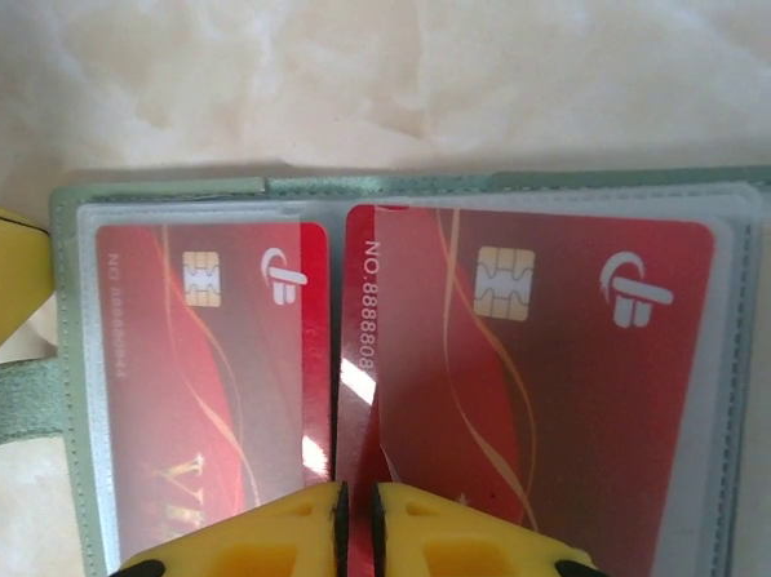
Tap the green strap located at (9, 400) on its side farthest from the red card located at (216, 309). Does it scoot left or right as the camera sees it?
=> right
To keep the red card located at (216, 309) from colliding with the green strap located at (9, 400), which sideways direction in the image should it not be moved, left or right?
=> left
